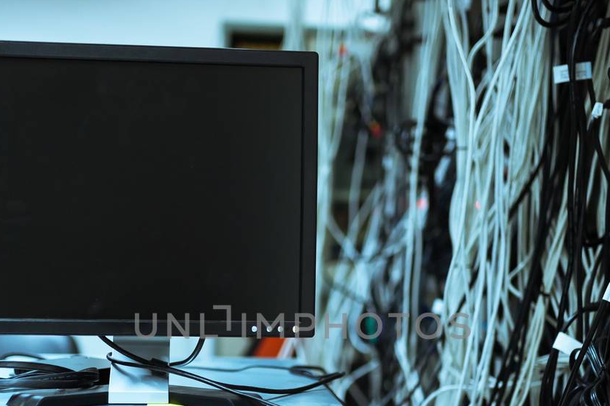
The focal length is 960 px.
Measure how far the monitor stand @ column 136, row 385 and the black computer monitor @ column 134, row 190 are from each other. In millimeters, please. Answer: Approximately 202mm.
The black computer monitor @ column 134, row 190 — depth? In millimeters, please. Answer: Depth: 969mm.
